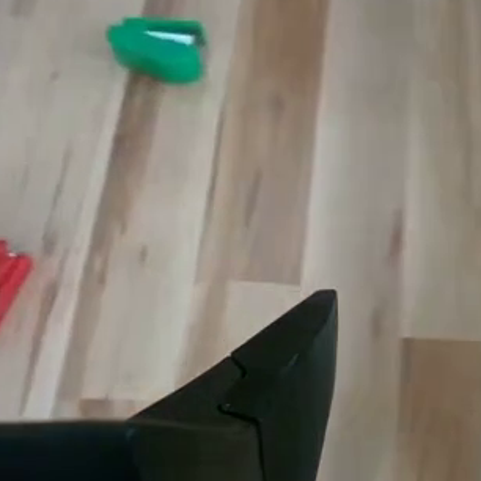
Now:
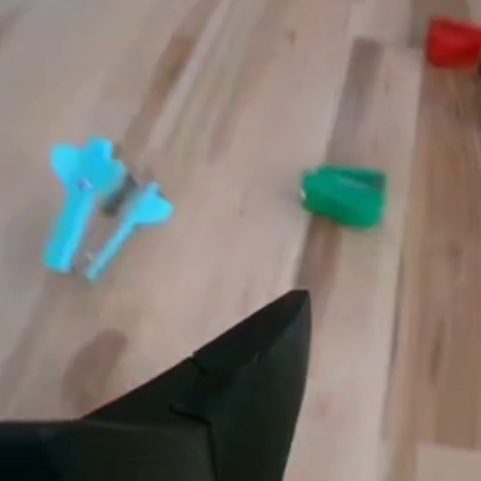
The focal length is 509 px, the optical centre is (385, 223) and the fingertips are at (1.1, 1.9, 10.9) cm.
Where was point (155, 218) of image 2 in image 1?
out of view
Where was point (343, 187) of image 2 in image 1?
[157, 44]
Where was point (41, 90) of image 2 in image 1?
out of view
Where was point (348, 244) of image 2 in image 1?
[167, 100]
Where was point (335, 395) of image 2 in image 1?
[153, 245]
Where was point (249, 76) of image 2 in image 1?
out of view
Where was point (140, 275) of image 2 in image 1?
out of view
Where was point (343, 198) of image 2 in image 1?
[157, 55]
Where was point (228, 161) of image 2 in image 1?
[37, 15]
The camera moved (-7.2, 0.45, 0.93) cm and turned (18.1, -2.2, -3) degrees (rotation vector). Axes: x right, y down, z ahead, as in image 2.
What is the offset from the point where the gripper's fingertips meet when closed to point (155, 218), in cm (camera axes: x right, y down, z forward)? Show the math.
In image 1: out of view, so can't triangulate
Depth by eye: about 22.5 cm
Right of the camera = (x - centre x) * depth / focal length = (155 - 385) * 22.5 / 509 = -10.2 cm
Down from the camera = (y - centre y) * depth / focal length = (218 - 223) * 22.5 / 509 = -0.2 cm
Offset = (right, down, depth) - fingertips = (-10.2, -0.2, 22.5) - (1.1, 1.9, 10.9) = (-11.3, -2.1, 11.6) cm
Is that point where the fingertips would close? no
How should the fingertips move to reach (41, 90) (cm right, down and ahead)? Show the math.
In image 1: out of view, so can't triangulate
Depth by eye: about 26.0 cm
Right of the camera: about -17.8 cm
Down from the camera: about -6.9 cm
Offset = (right, down, depth) - fingertips = (-17.8, -6.9, 26.0) - (1.1, 1.9, 10.9) = (-18.9, -8.8, 15.1) cm
Is that point where the fingertips would close? no
